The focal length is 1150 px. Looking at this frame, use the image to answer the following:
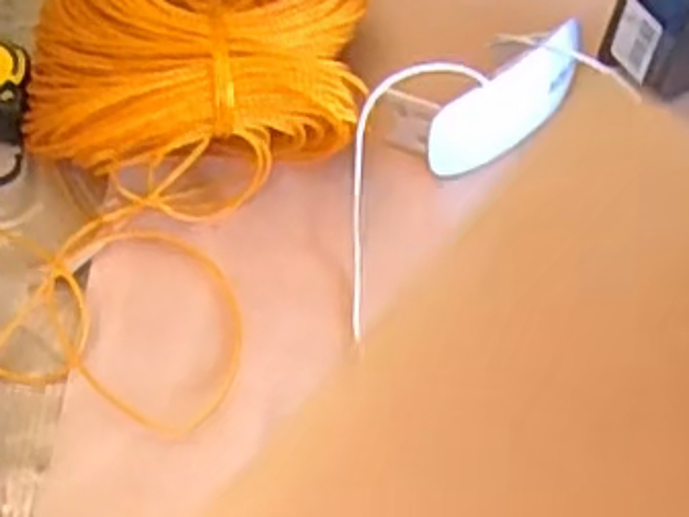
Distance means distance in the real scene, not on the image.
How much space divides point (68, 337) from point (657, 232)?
378mm

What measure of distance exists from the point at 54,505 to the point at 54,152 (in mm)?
206

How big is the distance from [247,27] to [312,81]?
4.8 cm

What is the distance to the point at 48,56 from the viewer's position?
711 millimetres

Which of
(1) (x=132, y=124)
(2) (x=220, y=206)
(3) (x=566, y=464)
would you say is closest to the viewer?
(3) (x=566, y=464)

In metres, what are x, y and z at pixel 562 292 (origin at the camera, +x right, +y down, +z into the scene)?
(0.076, 0.012, 0.415)

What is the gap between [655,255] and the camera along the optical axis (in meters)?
0.404

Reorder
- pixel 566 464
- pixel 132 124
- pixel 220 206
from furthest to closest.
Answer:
pixel 220 206 → pixel 132 124 → pixel 566 464

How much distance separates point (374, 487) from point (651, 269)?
0.409ft

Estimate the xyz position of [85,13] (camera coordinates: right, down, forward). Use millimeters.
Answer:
(-156, -147, 693)

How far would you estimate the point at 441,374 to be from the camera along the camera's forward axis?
42.7cm

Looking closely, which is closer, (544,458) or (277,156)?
(544,458)

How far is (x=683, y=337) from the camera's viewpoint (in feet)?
1.319

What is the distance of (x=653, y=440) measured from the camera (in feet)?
1.331

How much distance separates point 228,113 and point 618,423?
32.3 centimetres

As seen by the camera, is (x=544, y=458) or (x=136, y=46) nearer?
(x=544, y=458)

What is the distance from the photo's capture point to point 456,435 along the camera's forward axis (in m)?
0.426

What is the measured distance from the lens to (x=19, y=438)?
0.646 metres

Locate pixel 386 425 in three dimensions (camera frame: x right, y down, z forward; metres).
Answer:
(0.016, 0.062, 0.428)

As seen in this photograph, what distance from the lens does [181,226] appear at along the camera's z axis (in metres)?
0.709

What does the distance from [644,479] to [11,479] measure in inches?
14.58

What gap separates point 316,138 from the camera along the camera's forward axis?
704 mm
